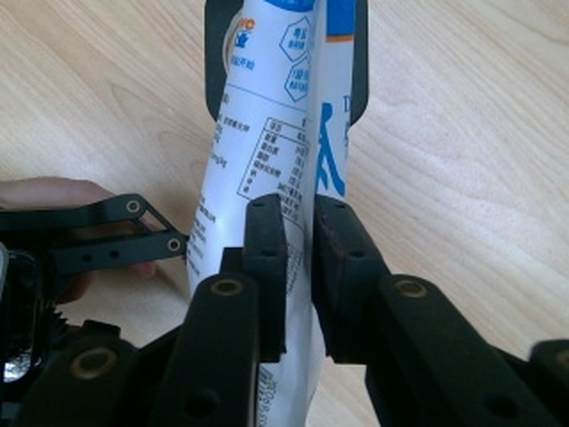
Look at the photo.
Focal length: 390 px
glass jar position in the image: no glass jar visible
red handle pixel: no red handle visible
